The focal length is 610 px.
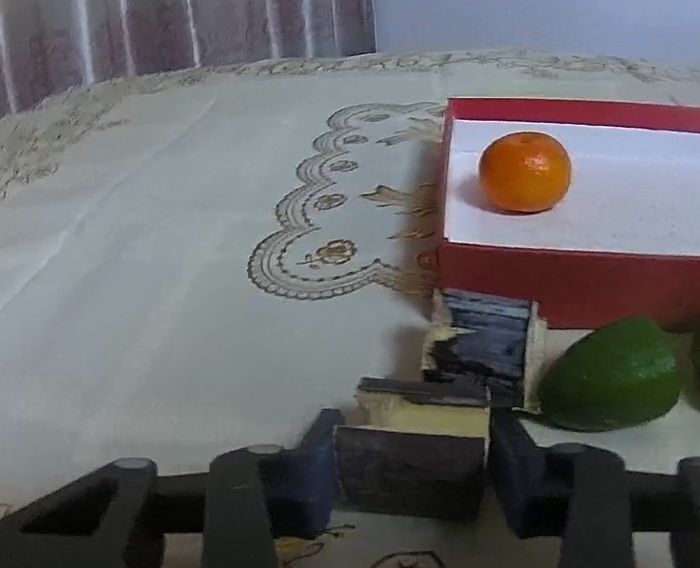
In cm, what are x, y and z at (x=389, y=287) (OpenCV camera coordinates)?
(1.6, 0.1, 24.0)

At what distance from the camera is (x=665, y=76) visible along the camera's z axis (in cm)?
54.1

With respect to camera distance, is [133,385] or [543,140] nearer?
[133,385]

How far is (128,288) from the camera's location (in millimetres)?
255

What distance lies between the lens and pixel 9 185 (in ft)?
1.277

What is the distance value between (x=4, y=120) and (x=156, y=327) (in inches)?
20.79

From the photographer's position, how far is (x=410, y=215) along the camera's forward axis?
11.54 inches

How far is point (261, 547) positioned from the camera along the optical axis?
73 mm

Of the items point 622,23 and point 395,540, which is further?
point 622,23

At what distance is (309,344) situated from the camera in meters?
0.212

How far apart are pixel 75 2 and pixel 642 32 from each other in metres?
1.007

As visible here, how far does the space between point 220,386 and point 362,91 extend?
14.31 inches

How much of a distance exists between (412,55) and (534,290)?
0.497 meters

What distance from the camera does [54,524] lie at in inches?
3.17

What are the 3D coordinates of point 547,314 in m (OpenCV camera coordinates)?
(0.068, 0.011, 0.200)

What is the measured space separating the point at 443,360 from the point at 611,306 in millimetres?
70

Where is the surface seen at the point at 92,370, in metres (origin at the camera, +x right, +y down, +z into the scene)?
(-0.095, 0.031, 0.207)

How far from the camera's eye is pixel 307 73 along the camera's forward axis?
0.578m

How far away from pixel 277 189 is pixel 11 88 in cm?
66.2

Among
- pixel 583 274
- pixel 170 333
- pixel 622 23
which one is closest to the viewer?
pixel 583 274

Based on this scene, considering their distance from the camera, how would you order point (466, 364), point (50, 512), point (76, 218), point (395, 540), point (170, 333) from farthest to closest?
point (76, 218) → point (170, 333) → point (466, 364) → point (395, 540) → point (50, 512)

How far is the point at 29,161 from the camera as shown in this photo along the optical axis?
17.02 inches
